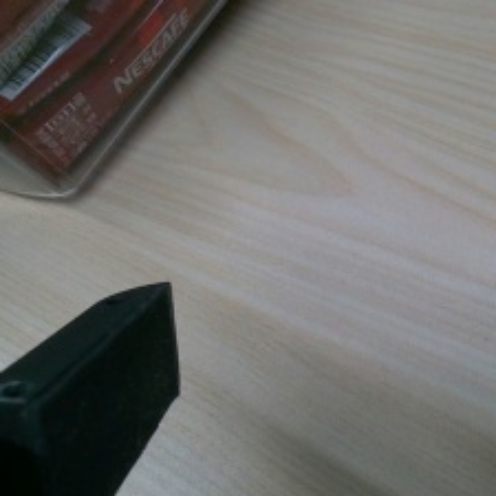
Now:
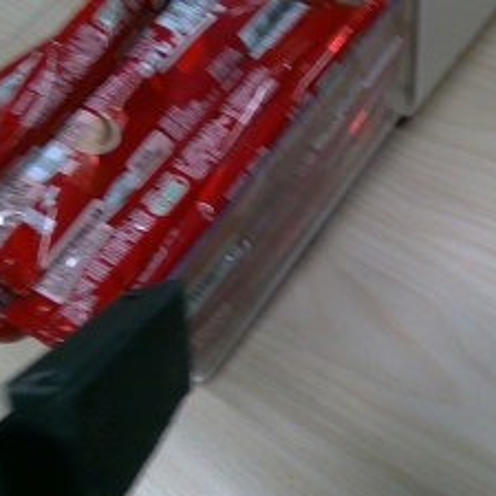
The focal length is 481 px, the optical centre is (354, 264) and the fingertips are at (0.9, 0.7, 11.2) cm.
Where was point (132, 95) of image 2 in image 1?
out of view
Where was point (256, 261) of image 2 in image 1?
[112, 50]
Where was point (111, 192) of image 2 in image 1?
out of view
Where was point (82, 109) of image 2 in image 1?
out of view
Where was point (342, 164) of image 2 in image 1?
out of view
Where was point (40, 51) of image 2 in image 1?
out of view
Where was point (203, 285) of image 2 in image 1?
[37, 51]
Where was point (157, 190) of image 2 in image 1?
out of view
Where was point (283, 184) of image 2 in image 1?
out of view
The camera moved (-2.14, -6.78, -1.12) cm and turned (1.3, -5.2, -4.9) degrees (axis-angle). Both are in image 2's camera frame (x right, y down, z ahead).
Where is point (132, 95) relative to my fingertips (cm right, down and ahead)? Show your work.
In image 1: out of view, so can't triangulate
Depth ≈ 14.9 cm
Right of the camera = (x − centre x) × depth ÷ focal length = (132 − 354) × 14.9 ÷ 481 = -6.9 cm
Down from the camera = (y − centre y) × depth ÷ focal length = (95 − 264) × 14.9 ÷ 481 = -5.2 cm
Offset = (right, down, depth) − fingertips = (-6.9, -5.2, 14.9) − (0.9, 0.7, 11.2) = (-7.8, -5.9, 3.7) cm
Between the fingers? no
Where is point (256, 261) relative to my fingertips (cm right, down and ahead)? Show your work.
In image 1: (112, 50)
Lens distortion: small
Corrected for the turn = (112, 50) rotated by (-1.3, 5.2, 4.9) degrees = (184, 54)
Shift in y = 54 − 261 = -207 px
Pixels from centre = 54 − 264 = -210 px
Depth = (focal length × move down − pixels from centre × move ahead) ÷ shift = (481 × (-6.78) − (-210) × (-1.12)) ÷ (-207) = (-3261.18 − 235.2) ÷ (-207) = -3496.38 ÷ (-207) = 16.9 cm
Right of the camera = (x − centre x) × depth ÷ focal length = (256 − 354) × 16.9 ÷ 481 = -3.4 cm
Down from the camera = (y − centre y) × depth ÷ focal length = (261 − 264) × 16.9 ÷ 481 = -0.1 cm
Offset = (right, down, depth) − fingertips = (-3.4, -0.1, 16.9) − (0.9, 0.7, 11.2) = (-4.3, -0.8, 5.7) cm
Between the fingers? no
